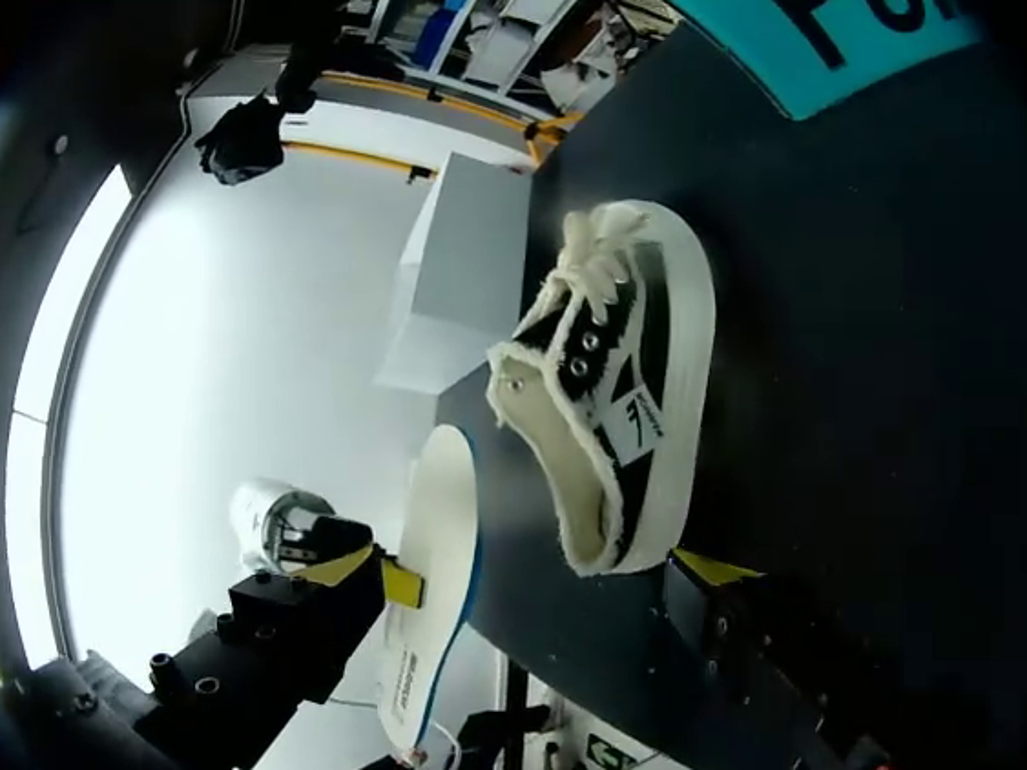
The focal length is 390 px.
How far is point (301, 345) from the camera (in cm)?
144.0
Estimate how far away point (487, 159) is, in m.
1.878
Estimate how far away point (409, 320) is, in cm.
43.7
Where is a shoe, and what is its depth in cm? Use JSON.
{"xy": [602, 371], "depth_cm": 19.8}
